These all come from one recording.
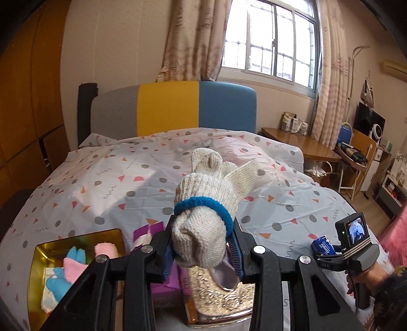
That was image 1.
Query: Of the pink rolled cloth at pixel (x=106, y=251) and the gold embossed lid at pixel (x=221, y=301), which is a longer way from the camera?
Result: The pink rolled cloth sits farther back.
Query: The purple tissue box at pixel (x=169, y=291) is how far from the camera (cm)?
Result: The camera is 14.9 centimetres from the purple tissue box at pixel (x=169, y=291).
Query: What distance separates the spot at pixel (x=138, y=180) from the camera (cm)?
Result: That's 51.7 centimetres.
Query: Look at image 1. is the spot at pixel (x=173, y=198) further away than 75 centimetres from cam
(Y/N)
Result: N.
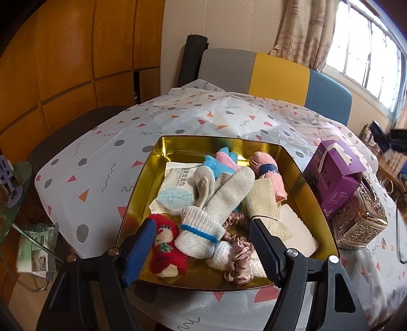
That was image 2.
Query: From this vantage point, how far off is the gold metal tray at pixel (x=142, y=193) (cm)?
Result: Somewhere near 22.7 centimetres.
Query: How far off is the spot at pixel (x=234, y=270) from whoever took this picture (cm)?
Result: Around 14.5 centimetres.
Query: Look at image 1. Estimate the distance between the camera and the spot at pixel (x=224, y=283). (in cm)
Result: Somewhere near 17.3 centimetres.
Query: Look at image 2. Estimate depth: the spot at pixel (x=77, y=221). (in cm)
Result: About 19.8 centimetres.
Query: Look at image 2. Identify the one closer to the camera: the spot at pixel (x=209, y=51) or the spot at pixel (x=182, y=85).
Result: The spot at pixel (x=209, y=51) sits closer.
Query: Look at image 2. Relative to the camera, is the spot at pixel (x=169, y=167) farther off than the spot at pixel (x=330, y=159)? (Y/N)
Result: Y.
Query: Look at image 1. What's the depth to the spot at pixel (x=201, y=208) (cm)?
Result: Somewhere near 9.3 centimetres.
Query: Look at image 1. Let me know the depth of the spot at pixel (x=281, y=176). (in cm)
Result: Maybe 55.1 centimetres.
